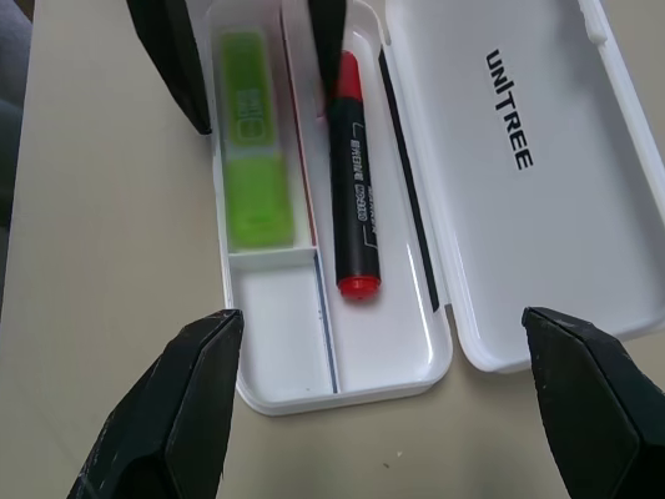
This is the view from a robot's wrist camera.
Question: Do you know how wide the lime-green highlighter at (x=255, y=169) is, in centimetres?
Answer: about 2.4 cm

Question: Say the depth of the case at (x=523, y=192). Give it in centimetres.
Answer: about 18.1 cm

